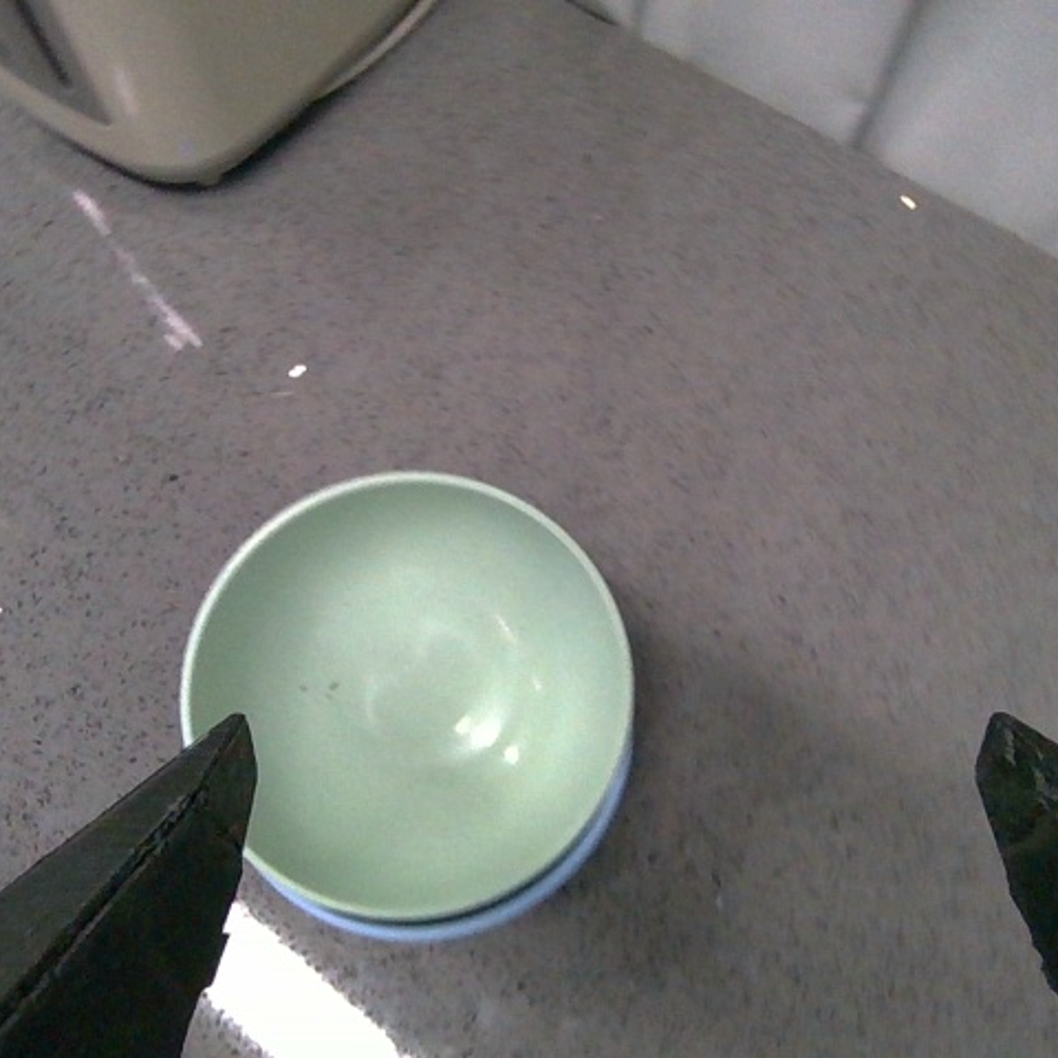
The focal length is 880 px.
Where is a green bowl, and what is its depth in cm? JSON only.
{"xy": [417, 640], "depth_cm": 32.5}
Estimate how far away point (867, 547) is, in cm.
37.0
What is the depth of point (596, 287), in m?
0.426
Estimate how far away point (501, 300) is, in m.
0.421
